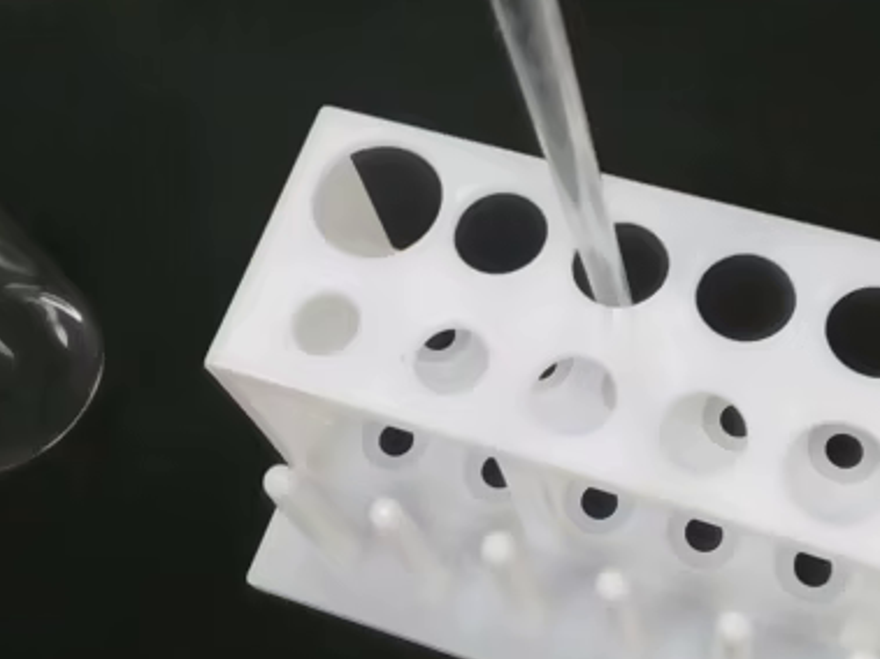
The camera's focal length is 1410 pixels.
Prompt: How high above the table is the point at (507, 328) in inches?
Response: It's 3.6 in up.

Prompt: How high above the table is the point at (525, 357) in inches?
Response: It's 3.6 in up.

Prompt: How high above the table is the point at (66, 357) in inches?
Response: It's 0.8 in up.

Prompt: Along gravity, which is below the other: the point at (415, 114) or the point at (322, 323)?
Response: The point at (415, 114) is lower.

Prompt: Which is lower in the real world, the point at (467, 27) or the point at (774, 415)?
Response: It's the point at (467, 27).

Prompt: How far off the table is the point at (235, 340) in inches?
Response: Its height is 3.6 in.

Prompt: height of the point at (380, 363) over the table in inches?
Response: Its height is 3.6 in.

